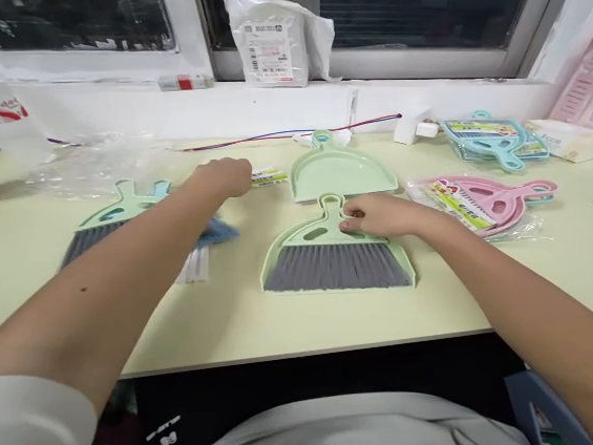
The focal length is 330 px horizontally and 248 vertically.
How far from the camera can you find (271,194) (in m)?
0.60

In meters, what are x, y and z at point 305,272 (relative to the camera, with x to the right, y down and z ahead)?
(0.012, 0.077, 0.402)

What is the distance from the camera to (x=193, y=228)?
356 millimetres

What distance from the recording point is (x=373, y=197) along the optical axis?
0.40 m

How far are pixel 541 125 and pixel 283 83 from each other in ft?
1.87

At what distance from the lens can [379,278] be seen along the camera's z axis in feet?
1.26

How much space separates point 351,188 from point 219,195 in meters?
0.21

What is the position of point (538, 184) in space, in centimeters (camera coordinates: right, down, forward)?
(36.7, -7.5, 46.0)

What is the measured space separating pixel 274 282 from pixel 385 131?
571mm

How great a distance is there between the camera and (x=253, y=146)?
0.73 m

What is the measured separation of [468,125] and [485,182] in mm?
251

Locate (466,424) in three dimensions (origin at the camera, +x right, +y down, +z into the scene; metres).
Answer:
(0.188, 0.292, 0.369)

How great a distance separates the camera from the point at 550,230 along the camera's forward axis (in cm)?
45.9

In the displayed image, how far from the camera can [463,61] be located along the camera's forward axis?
75.0 cm

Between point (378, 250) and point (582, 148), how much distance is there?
0.56 metres

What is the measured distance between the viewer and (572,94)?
0.65 metres

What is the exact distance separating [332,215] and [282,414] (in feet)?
0.99

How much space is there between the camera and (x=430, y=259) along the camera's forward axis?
0.41m
